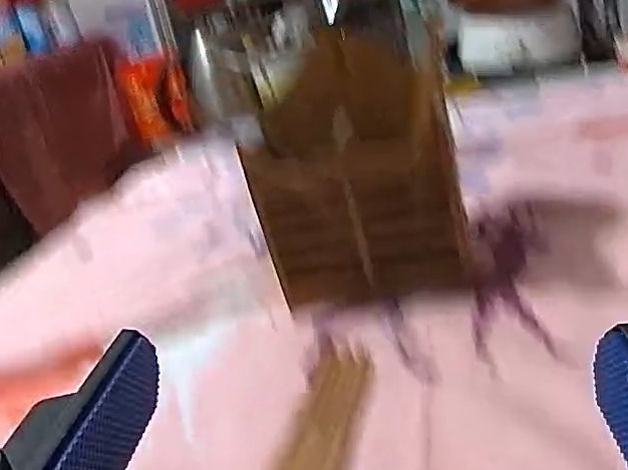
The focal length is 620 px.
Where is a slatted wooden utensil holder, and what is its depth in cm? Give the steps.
Pixel: (351, 175)
Opposite edges: (326, 31), (372, 300)
Size in pixels = √((372 − 326)² + (300 − 31)²) = 273 px
True size ≈ 20.4 cm
Distance from the camera = focal length × true size ÷ size in pixels = 620 × 20.4 ÷ 273 = 46.3 cm
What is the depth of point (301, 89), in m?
0.468
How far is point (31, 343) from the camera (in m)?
0.494
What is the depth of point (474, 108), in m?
0.844
